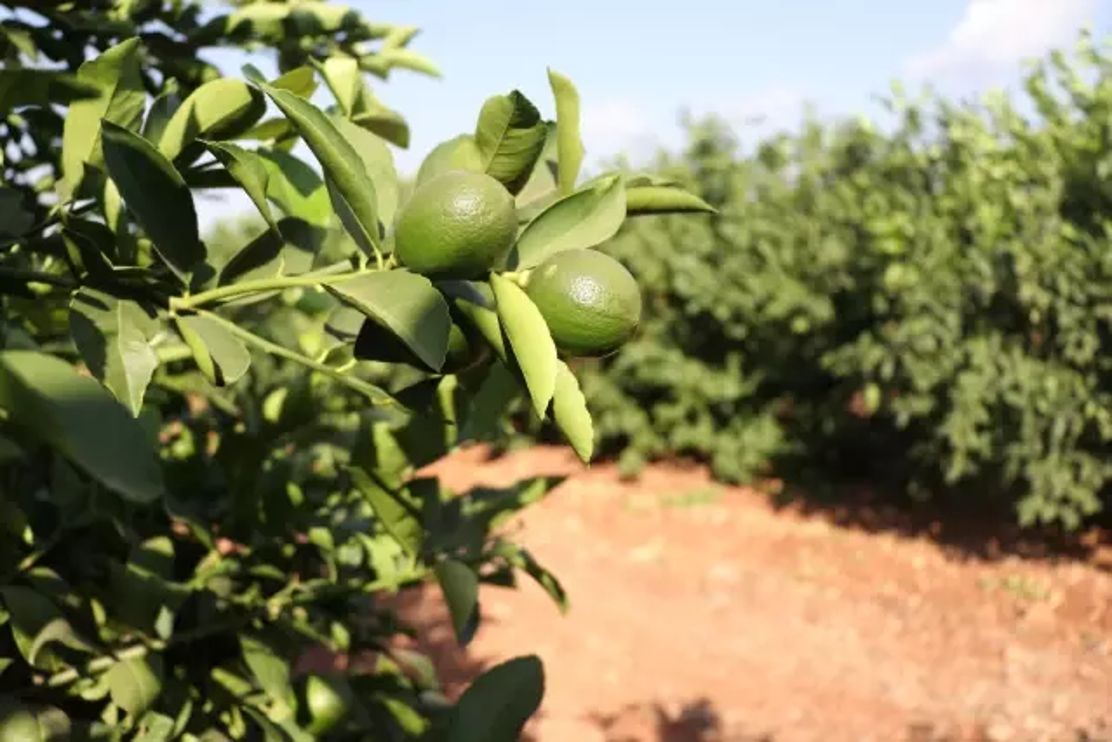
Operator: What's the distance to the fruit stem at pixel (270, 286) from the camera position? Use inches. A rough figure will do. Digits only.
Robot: 29
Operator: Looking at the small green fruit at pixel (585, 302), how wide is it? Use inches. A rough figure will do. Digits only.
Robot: 2
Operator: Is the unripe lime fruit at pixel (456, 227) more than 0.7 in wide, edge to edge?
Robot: yep
